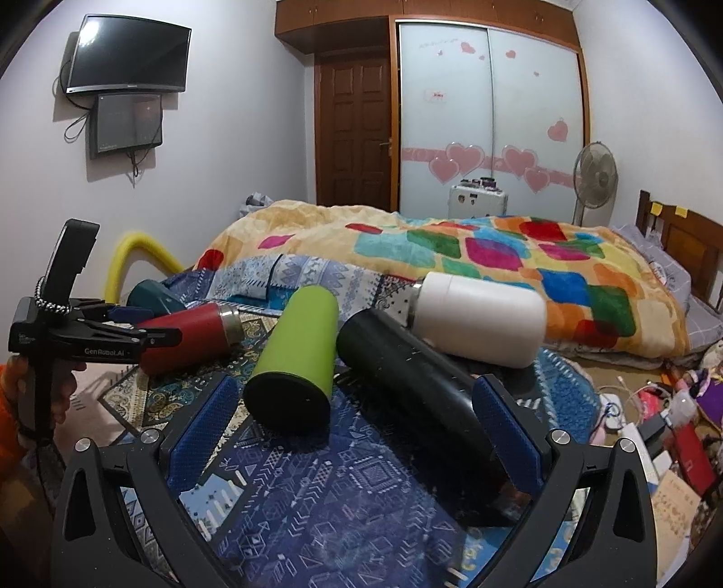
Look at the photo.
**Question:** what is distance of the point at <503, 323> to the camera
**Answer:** 0.226 m

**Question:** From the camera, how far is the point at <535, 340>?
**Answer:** 0.216 m

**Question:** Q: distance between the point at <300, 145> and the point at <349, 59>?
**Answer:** 1.068 m

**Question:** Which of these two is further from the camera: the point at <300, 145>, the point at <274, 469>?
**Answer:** The point at <300, 145>

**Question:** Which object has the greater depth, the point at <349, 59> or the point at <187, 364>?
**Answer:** The point at <349, 59>

